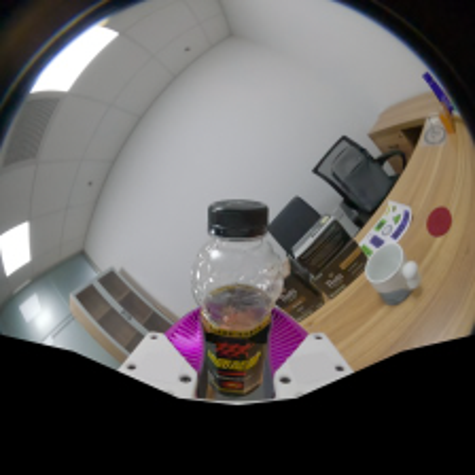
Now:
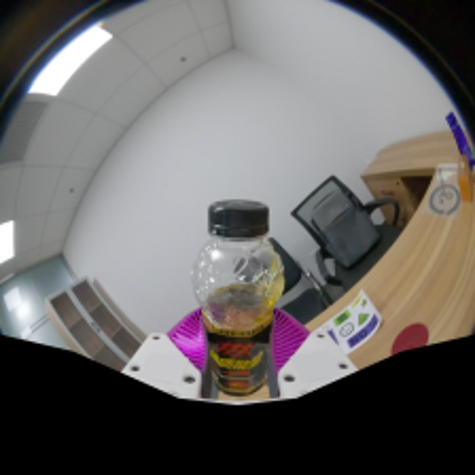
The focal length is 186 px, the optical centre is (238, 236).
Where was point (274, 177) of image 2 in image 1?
[291, 142]
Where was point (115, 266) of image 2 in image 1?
[143, 249]
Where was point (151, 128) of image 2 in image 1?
[166, 113]
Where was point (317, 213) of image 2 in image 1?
[336, 166]
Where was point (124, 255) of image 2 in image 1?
[151, 237]
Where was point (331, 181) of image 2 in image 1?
[343, 140]
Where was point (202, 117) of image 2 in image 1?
[215, 97]
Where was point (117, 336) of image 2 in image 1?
[149, 321]
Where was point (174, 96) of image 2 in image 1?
[184, 82]
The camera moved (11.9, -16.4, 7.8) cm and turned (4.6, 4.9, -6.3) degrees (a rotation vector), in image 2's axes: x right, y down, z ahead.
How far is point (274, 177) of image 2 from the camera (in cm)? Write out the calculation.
Same point in image 1: (291, 142)
Lens distortion: too large to triangulate
Depth: about 143.5 cm
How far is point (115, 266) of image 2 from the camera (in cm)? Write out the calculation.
Same point in image 1: (143, 249)
Lens distortion: too large to triangulate
Depth: about 174.4 cm
